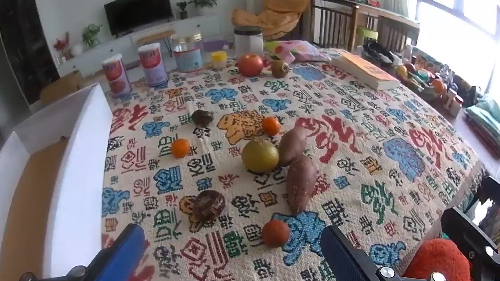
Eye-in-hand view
Input: To bring the brownish fruit at x=276, y=232 toward the small orange at x=180, y=146, should the gripper drag it rightward in the image?
Output: no
Input: Would pushing the small orange at x=180, y=146 to the right, as seen from the camera, move it toward the brownish fruit at x=276, y=232?
Output: yes
Input: Is it correct to say that the brownish fruit at x=276, y=232 sits farther from the camera than the small orange at x=180, y=146?
Output: no
Input: In a depth map where nearer surfaces are rendered brighter, which of the brownish fruit at x=276, y=232 or the red apple would appear brighter?
Output: the brownish fruit
Input: With pixel rows counted downward from the top edge, which has the smaller row number, the small orange at x=180, y=146 or the red apple?
Output: the red apple
Input: Suppose the robot's fingers can barely span the red apple. Would they span the brownish fruit at x=276, y=232?
Output: yes
